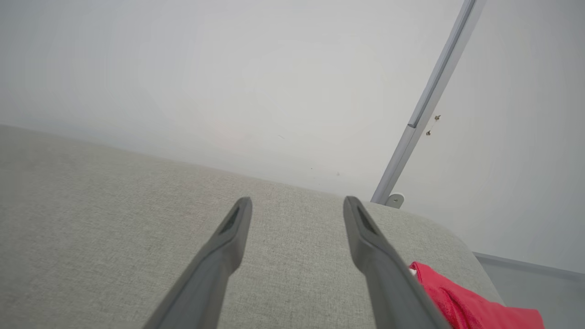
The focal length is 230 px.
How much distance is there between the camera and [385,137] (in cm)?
49.9

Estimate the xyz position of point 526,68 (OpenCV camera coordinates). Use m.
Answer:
(0.469, -0.191, 0.428)

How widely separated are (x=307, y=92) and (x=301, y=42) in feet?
0.30

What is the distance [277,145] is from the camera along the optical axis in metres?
0.52

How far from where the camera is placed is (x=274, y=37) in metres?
0.39

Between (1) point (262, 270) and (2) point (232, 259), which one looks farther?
(1) point (262, 270)

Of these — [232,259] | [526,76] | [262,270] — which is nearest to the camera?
[232,259]

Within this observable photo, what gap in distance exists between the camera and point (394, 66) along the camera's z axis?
414mm

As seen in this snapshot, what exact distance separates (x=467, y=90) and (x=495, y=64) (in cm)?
6.4

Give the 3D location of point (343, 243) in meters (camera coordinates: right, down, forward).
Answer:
(0.069, 0.108, 0.303)

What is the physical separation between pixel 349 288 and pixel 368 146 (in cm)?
33.7

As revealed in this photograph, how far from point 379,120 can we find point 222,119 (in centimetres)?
33.6

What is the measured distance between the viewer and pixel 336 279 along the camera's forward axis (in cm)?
25.4

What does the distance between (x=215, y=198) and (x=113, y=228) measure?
0.12 meters

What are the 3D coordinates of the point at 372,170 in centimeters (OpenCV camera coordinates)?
(19.6, 1.7, 54.8)

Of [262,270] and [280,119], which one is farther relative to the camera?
[280,119]

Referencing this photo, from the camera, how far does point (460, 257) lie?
1.106 ft

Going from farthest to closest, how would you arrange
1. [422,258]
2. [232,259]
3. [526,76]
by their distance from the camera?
[526,76], [422,258], [232,259]

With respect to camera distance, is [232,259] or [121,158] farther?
[121,158]

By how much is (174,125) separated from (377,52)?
44.5 cm

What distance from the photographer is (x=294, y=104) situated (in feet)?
1.53

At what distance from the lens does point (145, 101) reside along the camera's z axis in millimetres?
478

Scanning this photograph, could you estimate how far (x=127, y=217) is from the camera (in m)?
0.27
